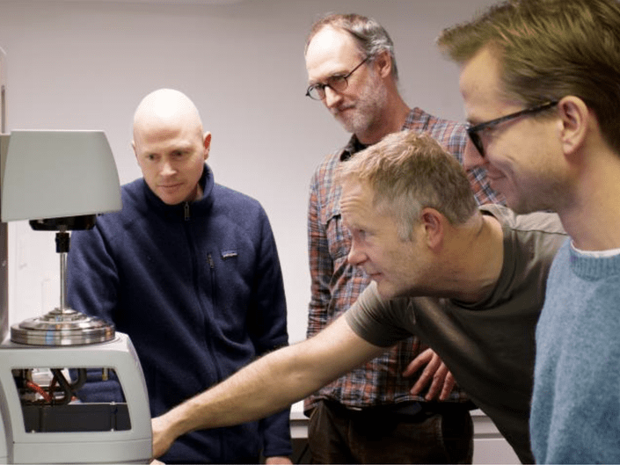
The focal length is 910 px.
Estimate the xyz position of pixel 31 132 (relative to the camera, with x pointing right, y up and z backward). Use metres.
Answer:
(-0.41, 0.15, -1.33)

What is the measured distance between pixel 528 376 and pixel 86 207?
0.85 m

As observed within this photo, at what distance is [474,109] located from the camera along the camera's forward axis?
1105mm

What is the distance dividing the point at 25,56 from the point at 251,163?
873 millimetres

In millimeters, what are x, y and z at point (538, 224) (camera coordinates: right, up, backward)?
(421, 15, -1686)

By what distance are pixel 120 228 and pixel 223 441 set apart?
58cm

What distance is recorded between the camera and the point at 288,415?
227cm

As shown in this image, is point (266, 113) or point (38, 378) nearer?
point (38, 378)

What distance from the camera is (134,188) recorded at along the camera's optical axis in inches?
89.4

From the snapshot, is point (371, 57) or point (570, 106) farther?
point (371, 57)

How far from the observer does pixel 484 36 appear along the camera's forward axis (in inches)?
43.2

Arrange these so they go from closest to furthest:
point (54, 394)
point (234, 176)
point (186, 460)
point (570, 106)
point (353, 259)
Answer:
point (570, 106) → point (54, 394) → point (353, 259) → point (186, 460) → point (234, 176)

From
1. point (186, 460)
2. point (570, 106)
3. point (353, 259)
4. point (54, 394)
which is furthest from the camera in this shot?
point (186, 460)

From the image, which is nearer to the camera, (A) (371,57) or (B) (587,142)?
(B) (587,142)

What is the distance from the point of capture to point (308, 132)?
336 centimetres

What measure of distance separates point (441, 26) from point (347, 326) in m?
1.93

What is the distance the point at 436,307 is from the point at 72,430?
728 millimetres

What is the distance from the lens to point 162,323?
217cm

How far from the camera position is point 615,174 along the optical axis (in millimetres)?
1029

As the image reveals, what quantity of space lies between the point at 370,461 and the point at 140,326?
2.13ft

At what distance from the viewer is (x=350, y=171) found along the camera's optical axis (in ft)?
5.75

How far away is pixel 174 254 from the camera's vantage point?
2226 millimetres

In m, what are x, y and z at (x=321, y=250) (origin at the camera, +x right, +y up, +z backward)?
(0.03, -0.05, -2.42)
